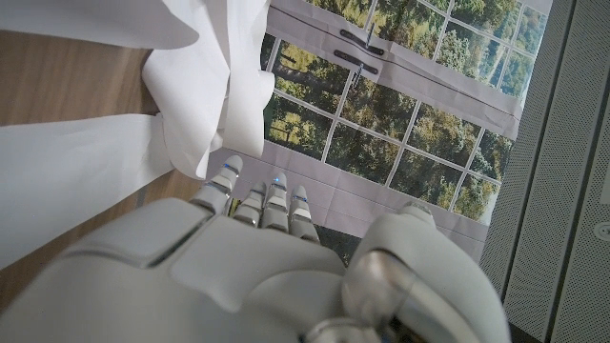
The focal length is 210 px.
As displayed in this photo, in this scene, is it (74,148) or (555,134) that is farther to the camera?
(555,134)

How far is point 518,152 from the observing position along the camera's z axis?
4.089 ft

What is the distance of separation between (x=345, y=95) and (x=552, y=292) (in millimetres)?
1327

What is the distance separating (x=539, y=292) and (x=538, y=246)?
20.2 centimetres

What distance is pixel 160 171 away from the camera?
10.95 inches

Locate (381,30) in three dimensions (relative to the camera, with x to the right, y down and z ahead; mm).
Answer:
(189, -357, 549)

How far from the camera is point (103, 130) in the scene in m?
0.172

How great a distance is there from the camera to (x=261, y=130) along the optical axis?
401mm

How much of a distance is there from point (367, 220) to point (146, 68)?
22.11 inches

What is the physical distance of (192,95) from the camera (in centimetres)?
22.6

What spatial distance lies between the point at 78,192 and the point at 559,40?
201.5 centimetres

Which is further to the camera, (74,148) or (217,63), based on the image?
(217,63)

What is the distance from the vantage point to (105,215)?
19.7cm

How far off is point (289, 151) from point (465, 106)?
49.6cm

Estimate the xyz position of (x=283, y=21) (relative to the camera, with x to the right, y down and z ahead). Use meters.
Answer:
(-0.063, -0.360, 0.523)

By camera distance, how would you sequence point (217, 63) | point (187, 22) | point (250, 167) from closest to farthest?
point (187, 22) → point (217, 63) → point (250, 167)

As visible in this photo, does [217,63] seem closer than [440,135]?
Yes

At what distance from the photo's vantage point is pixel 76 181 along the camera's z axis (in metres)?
0.159

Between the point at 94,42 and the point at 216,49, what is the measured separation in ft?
0.470

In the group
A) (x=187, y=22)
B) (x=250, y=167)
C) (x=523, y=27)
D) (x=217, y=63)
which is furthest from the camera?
(x=523, y=27)

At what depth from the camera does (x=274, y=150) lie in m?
0.536

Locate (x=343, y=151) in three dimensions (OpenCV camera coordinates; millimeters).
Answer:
(95, -71, 582)

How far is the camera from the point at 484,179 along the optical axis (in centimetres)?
60.8
